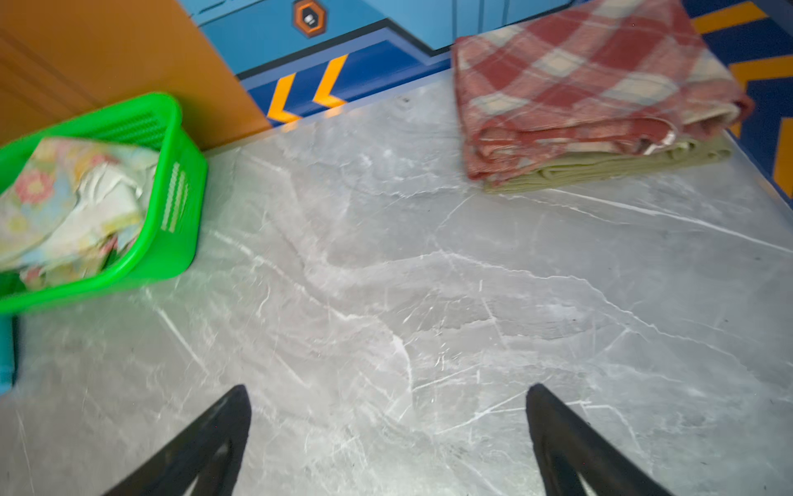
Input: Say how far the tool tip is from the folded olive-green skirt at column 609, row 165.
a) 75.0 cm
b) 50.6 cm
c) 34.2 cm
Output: c
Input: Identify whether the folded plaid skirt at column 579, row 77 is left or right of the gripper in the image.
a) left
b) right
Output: b
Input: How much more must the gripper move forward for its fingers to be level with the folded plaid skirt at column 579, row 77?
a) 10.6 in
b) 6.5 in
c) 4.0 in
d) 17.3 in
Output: a
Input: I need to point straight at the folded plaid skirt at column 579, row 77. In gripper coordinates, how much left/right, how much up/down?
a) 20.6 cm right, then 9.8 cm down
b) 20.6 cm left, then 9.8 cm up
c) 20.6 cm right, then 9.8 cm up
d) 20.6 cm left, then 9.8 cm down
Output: c
